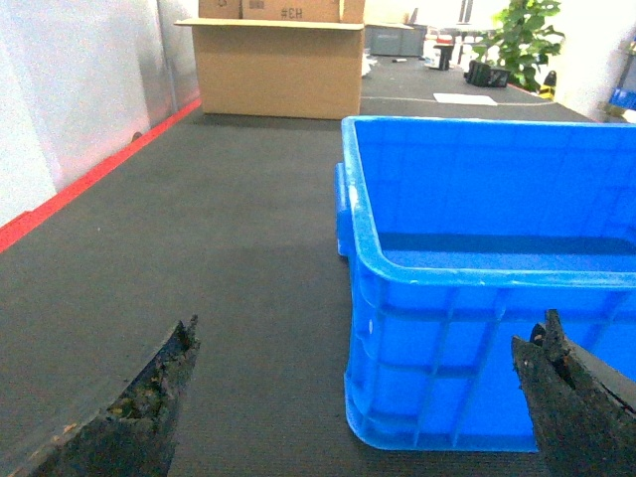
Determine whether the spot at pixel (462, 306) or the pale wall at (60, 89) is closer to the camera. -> the spot at pixel (462, 306)
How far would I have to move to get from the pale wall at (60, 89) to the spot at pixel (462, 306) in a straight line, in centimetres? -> approximately 78.7 centimetres
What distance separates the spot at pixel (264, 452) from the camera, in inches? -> approximately 11.7 inches
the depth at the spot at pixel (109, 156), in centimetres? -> approximately 85.4 centimetres
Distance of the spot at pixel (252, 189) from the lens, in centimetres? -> approximately 71.5 centimetres
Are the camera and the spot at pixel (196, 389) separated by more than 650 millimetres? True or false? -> false
